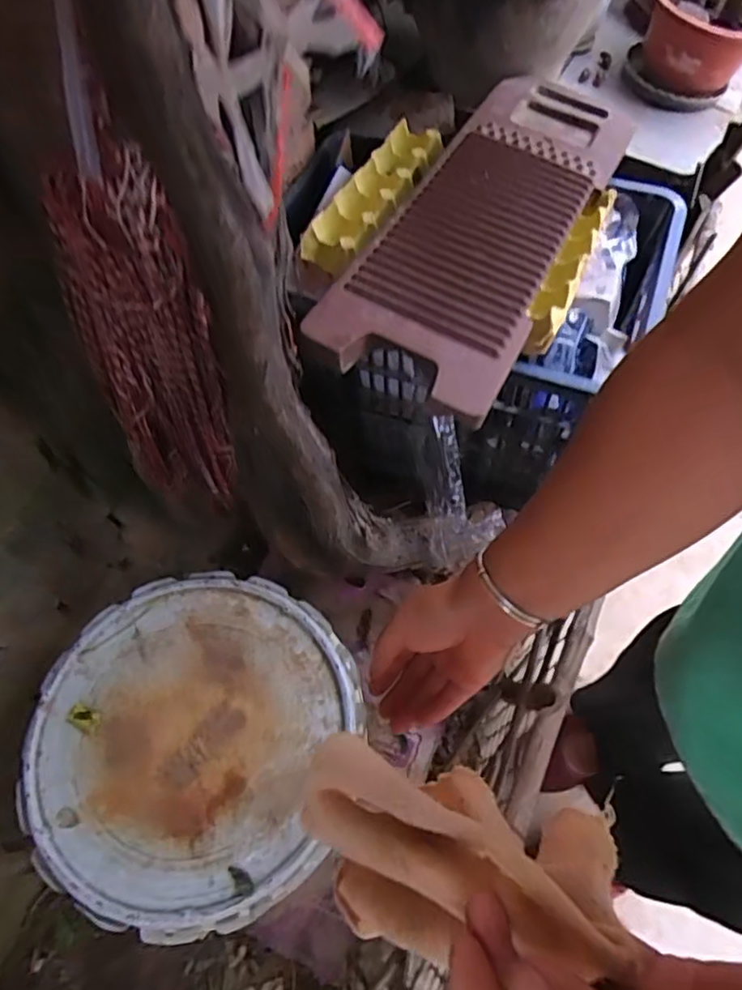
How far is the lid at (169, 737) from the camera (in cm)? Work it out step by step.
Edge pixels: (192, 574), (192, 941)
Actual size ~ 34.4 cm
Size in pixels = 941 - 574 = 367 px
Focal length ~ 610 px
Depth = focal length * actual size / size in pixels = 610 * 34.4 / 367 = 57.2 cm
